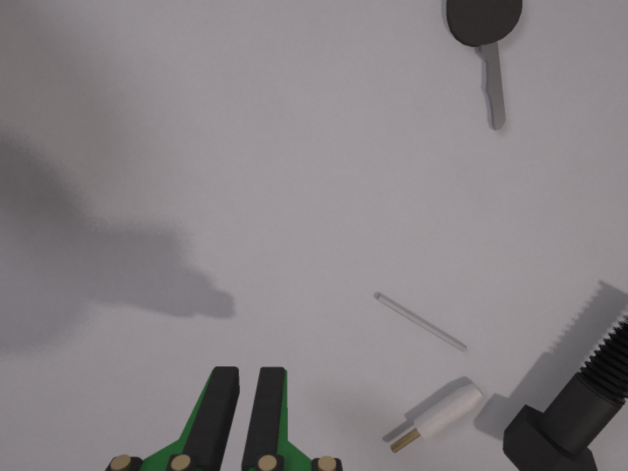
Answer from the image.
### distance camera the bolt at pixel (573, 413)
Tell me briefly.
The depth of the bolt at pixel (573, 413) is 16.7 centimeters.

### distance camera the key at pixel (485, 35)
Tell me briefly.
The depth of the key at pixel (485, 35) is 14.4 centimeters.

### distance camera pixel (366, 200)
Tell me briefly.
The depth of pixel (366, 200) is 16.5 centimeters.

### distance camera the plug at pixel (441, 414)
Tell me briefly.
The depth of the plug at pixel (441, 414) is 18.3 centimeters.

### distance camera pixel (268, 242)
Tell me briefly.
The depth of pixel (268, 242) is 17.2 centimeters.

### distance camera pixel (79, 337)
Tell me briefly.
The depth of pixel (79, 337) is 18.7 centimeters.

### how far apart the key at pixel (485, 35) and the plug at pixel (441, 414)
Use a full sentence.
The distance separating the key at pixel (485, 35) and the plug at pixel (441, 414) is roughly 16.2 centimeters.

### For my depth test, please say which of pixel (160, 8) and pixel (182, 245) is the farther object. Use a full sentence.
Of pixel (160, 8) and pixel (182, 245), the one farther from the camera is pixel (182, 245).

